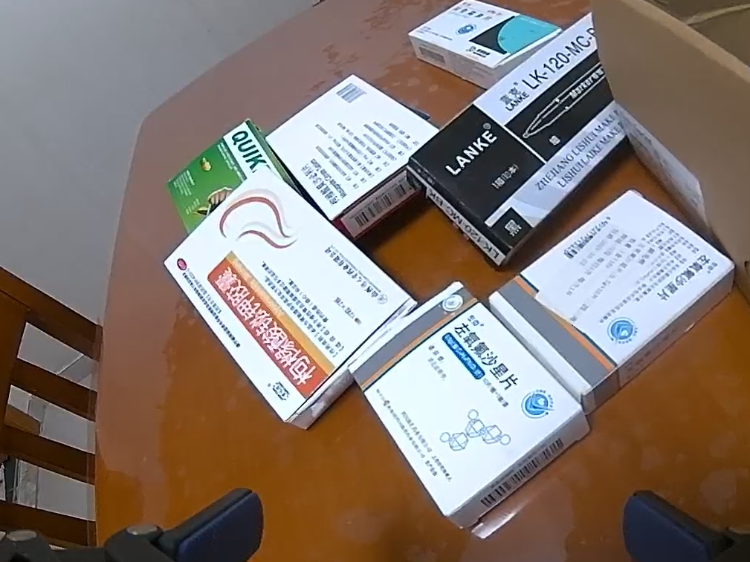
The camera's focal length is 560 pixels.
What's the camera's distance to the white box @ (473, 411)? Close to 0.190 m.
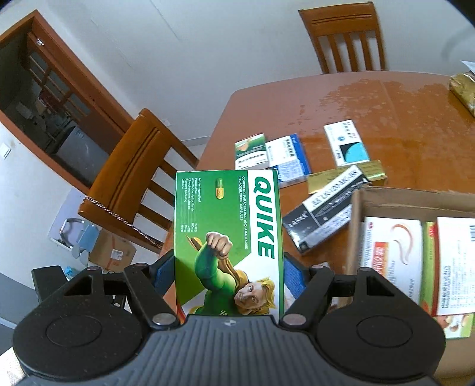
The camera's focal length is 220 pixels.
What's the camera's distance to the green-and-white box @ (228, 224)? Close to 0.121 m.
